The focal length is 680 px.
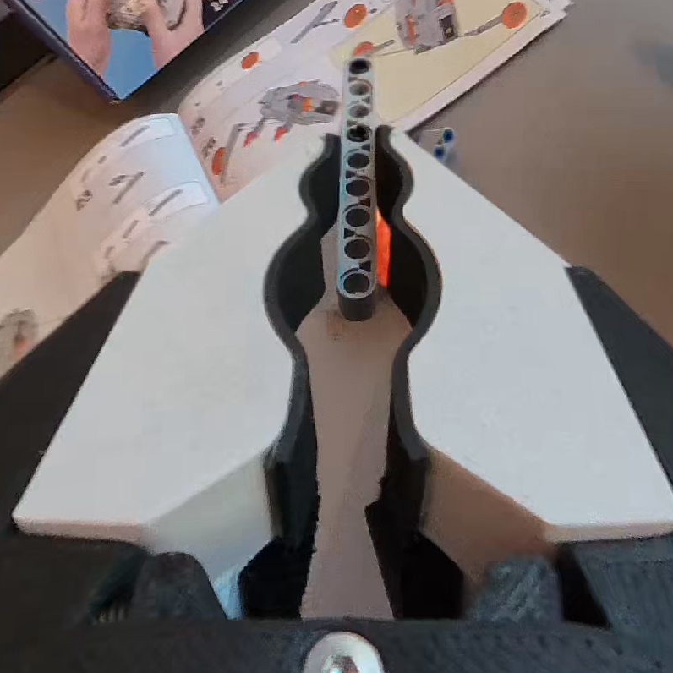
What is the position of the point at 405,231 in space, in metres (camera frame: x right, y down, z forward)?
(0.011, -0.017, 0.101)

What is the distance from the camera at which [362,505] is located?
9.94 inches

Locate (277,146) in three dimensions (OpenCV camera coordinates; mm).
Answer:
(-28, -94, 318)

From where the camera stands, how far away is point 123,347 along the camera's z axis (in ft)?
0.283

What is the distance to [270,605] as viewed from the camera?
254 mm

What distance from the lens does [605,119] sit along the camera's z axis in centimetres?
25.2

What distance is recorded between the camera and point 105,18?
1.138ft

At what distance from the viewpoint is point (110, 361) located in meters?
0.085

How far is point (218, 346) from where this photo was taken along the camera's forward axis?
8.6 cm

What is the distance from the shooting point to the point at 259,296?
92mm

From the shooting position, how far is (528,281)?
0.303 feet

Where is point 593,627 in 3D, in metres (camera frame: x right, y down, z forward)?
(0.022, 0.024, 0.063)
